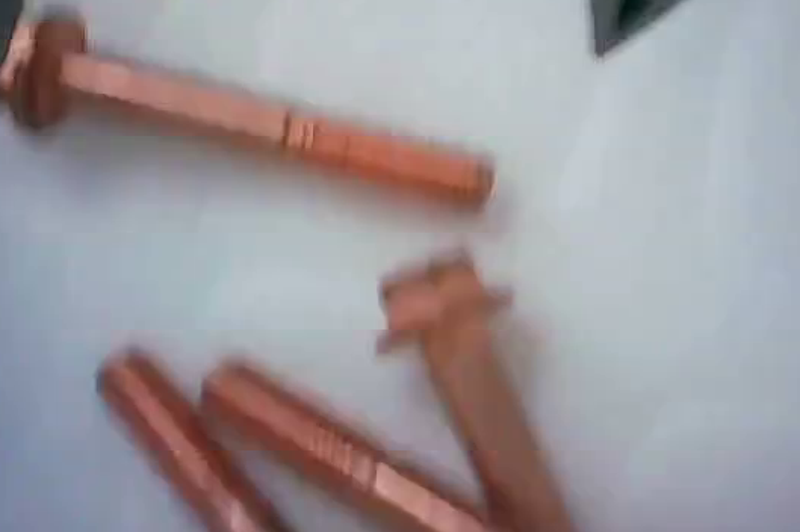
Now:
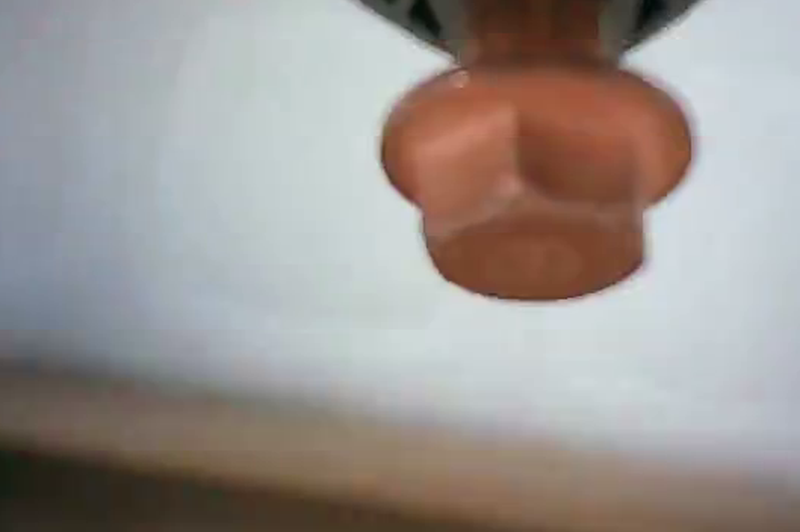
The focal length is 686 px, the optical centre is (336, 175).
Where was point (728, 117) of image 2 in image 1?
out of view
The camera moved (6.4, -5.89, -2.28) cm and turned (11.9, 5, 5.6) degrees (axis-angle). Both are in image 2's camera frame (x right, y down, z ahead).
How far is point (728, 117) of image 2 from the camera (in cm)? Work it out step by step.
Match in image 1: out of view, so can't triangulate
Estimated depth ≈ 25.5 cm
